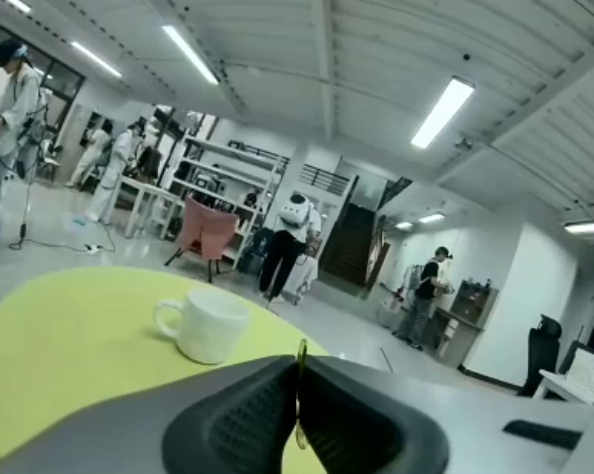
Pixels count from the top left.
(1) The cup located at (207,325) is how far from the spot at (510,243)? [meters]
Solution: 4.59
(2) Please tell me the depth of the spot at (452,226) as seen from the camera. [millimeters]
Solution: 4900
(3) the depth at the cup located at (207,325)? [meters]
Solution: 0.30
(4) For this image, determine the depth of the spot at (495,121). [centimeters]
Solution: 213
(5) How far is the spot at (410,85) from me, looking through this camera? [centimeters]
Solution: 233
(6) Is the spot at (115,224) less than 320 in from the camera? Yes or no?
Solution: Yes
